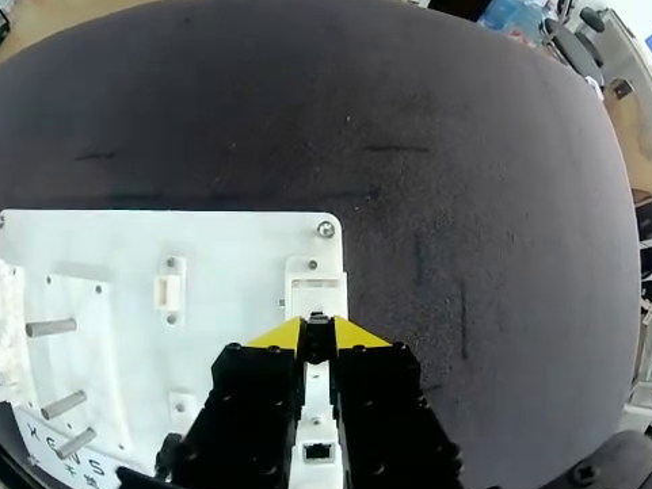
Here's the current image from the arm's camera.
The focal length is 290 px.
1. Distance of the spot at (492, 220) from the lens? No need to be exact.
18 centimeters
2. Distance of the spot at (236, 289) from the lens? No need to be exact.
15 centimeters
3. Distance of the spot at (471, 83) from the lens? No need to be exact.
20 centimeters
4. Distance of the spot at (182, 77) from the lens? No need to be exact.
16 centimeters
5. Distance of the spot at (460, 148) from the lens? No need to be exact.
18 centimeters
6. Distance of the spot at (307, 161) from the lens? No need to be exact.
17 centimeters
